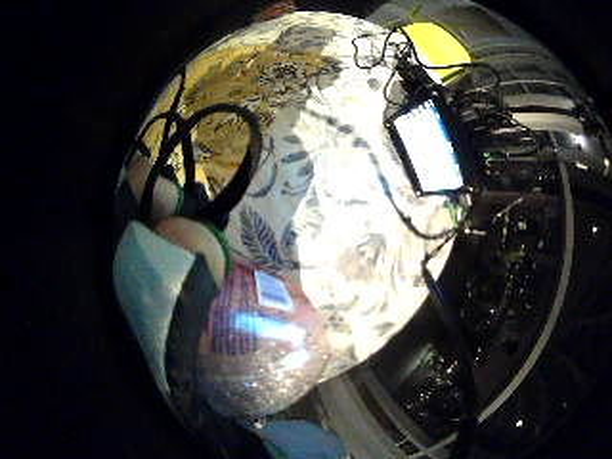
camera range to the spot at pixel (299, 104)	14 centimeters
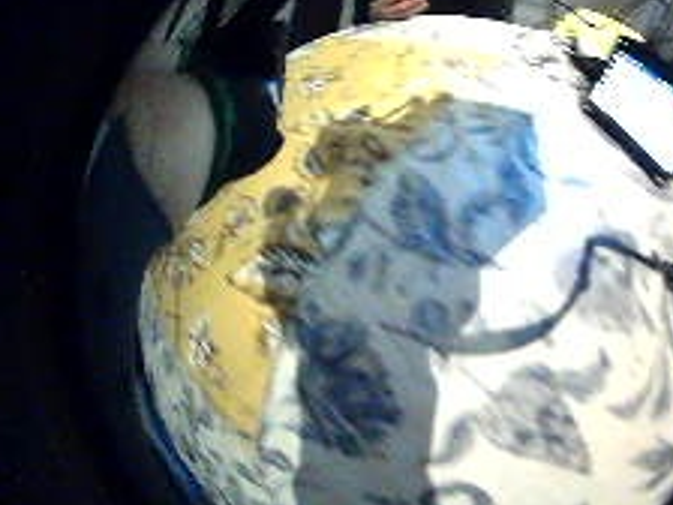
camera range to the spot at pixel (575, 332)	9 centimeters
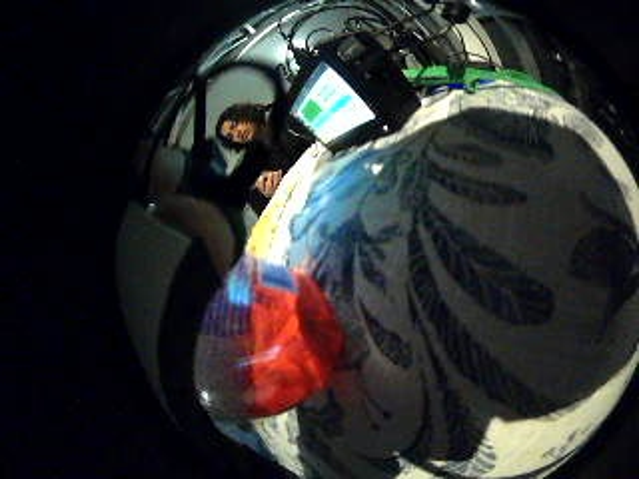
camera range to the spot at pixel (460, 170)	8 centimeters
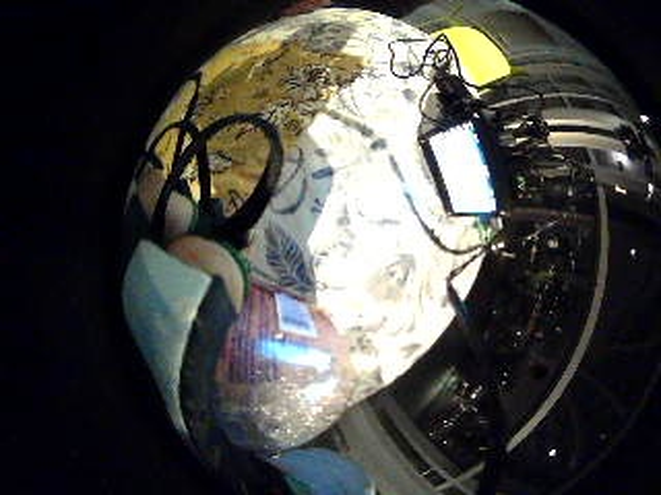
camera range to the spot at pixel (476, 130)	14 centimeters
